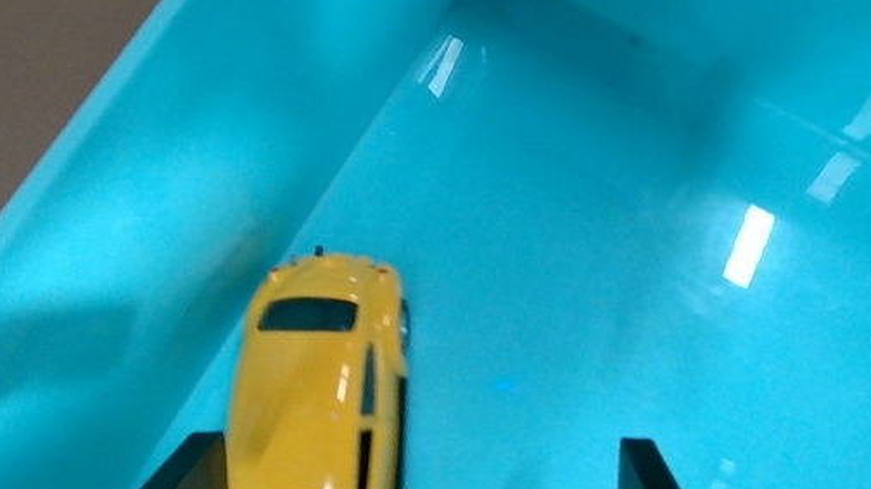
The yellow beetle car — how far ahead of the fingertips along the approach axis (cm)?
0.7
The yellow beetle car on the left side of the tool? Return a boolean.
true
